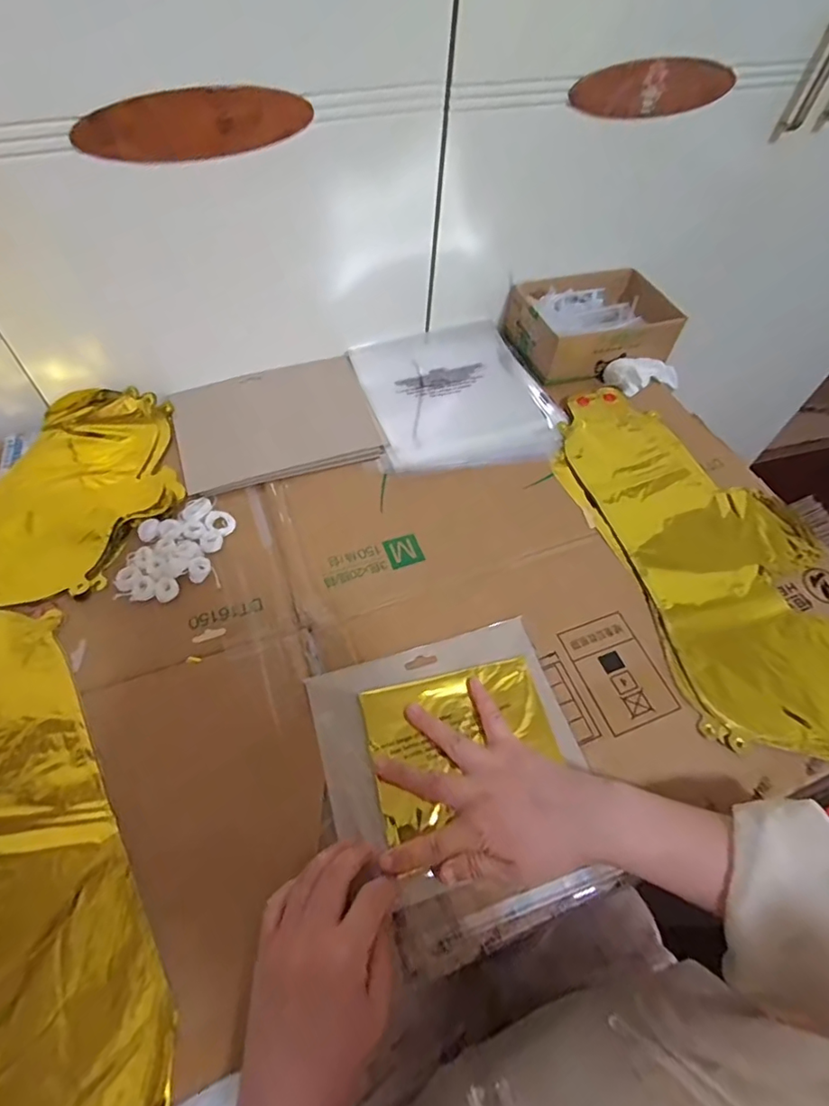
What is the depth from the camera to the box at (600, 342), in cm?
69.5
